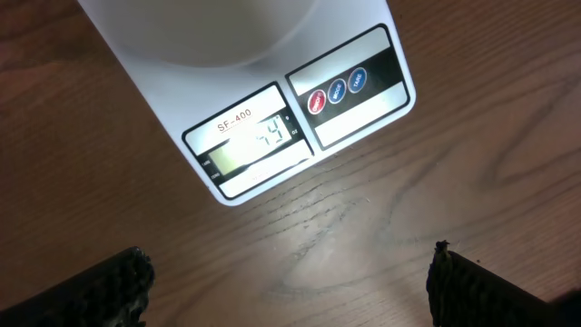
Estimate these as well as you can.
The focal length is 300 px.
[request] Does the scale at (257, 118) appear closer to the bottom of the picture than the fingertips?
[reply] No.
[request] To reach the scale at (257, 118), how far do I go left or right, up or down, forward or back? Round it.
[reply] 0.02m left / 0.02m up / 0.11m forward.
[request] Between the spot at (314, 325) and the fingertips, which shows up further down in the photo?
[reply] The spot at (314, 325).
